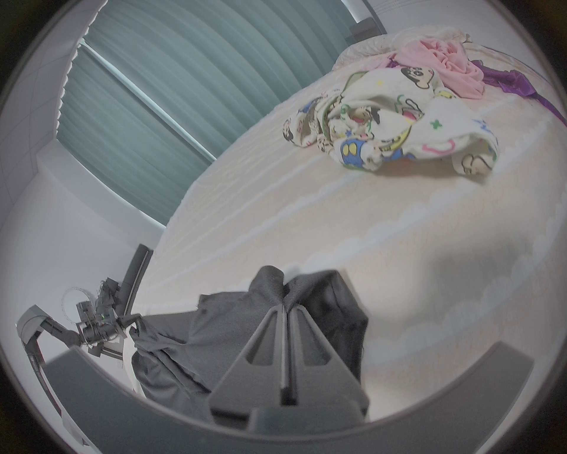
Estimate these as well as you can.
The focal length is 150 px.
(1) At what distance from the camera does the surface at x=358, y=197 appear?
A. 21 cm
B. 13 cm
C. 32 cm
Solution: B.
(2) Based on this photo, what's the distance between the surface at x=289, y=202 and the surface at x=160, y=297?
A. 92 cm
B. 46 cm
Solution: B.
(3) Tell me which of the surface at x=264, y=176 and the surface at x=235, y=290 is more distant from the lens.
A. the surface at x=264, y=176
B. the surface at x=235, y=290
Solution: A.
